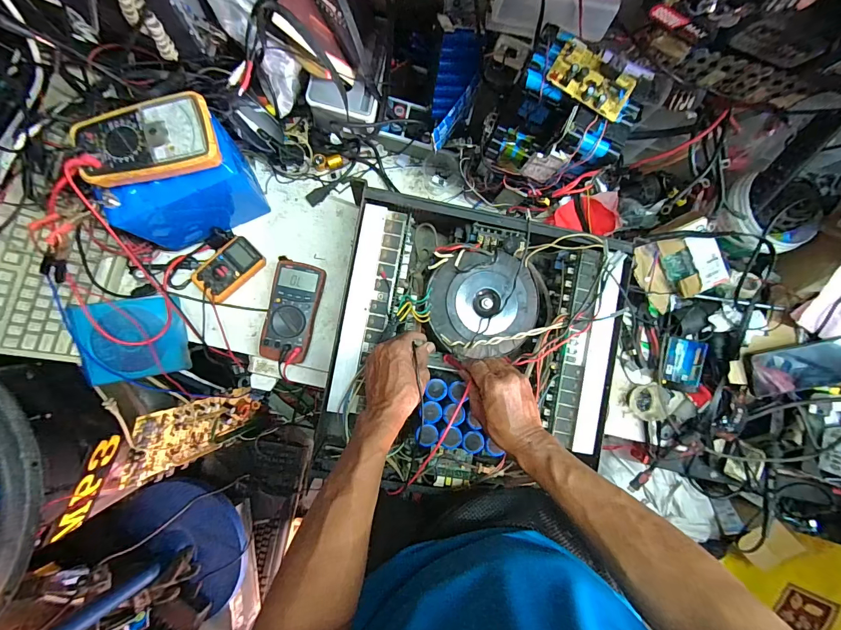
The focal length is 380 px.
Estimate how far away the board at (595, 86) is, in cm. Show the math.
Edges: (557, 55), (626, 103)
Real span ≈ 9.7 cm
Span in the image = √((626 - 557)² + (103 - 55)²) = 84 px
Depth = focal length × real span / span in the image = 380 × 9.7 / 84 = 43.9 cm
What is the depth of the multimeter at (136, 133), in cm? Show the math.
Edges: (79, 173), (217, 138)
Real span ≈ 17.7 cm
Span in the image = √((217 - 79)² + (173 - 138)²) = 142 px
Depth = focal length × real span / span in the image = 380 × 17.7 / 142 = 47.4 cm
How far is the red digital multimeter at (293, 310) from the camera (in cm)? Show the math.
Edges: (304, 263), (279, 362)
Real span ≈ 17.7 cm
Span in the image = √((304 - 279)² + (362 - 263)²) = 102 px
Depth = focal length × real span / span in the image = 380 × 17.7 / 102 = 65.9 cm
